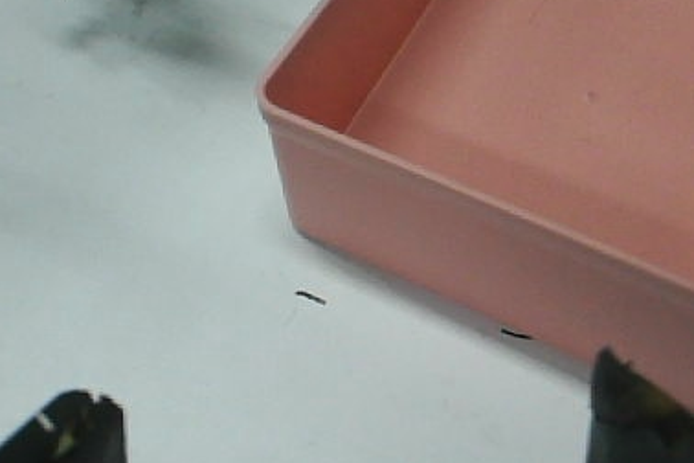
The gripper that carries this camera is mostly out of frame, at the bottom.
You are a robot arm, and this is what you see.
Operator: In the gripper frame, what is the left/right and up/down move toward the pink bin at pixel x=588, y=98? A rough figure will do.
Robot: Right 13 centimeters; down 5 centimeters
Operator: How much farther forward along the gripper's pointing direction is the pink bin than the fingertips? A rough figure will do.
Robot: Approximately 39 centimeters
